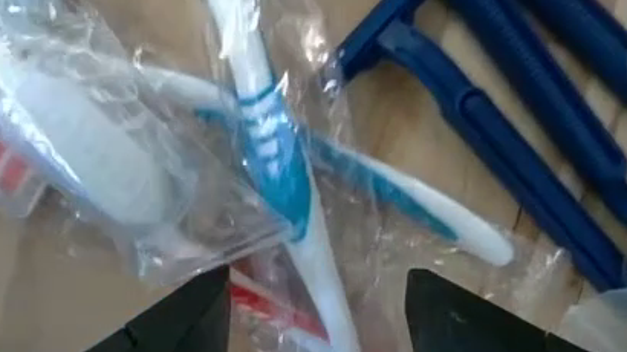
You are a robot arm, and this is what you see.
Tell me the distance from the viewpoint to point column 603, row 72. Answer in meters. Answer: Maybe 0.143 meters.
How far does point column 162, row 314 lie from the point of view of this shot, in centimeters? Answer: I'd say 7.6 centimeters.
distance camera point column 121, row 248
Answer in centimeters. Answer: 11.9 centimeters from the camera.
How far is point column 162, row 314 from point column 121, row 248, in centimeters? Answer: It comes to 5.0 centimeters.
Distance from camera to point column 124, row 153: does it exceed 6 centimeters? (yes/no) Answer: yes
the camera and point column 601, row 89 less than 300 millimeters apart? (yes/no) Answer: yes
